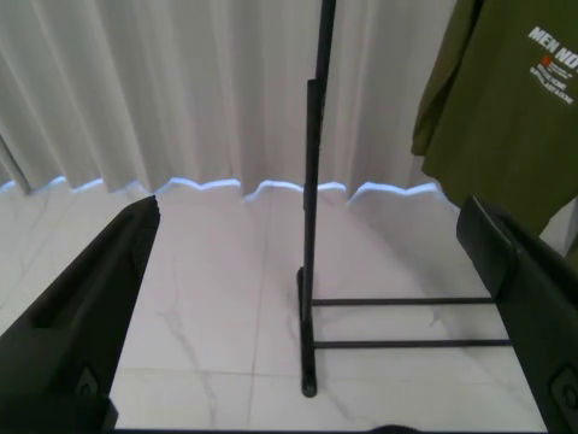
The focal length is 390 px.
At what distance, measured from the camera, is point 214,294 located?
4.028ft

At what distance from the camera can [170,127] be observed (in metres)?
1.449

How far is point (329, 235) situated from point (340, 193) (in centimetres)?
24.5

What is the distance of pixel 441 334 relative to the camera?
1.140 m

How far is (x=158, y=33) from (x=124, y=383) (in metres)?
1.037

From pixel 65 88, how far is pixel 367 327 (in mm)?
1262

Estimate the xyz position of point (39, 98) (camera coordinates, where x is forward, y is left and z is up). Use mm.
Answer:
(1317, 871, 414)

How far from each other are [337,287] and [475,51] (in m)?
0.781

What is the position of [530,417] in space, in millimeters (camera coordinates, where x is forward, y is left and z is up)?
(971, -598, -498)

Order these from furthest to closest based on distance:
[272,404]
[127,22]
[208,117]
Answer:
[208,117] → [127,22] → [272,404]

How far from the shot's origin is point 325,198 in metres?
1.588

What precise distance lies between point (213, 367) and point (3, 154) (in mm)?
1153

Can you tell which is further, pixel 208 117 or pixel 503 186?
pixel 208 117

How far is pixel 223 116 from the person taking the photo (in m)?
1.416

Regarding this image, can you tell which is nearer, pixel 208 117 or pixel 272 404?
pixel 272 404

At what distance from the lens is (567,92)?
2.053 feet

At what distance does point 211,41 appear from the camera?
1233 mm

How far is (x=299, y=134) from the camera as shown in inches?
57.13

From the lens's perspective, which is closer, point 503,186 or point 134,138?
point 503,186

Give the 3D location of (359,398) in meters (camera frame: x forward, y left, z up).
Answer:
(1.001, -0.180, -0.467)

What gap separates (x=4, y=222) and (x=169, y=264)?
0.701m

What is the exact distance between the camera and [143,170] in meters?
1.514

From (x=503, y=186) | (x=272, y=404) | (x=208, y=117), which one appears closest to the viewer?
(x=503, y=186)
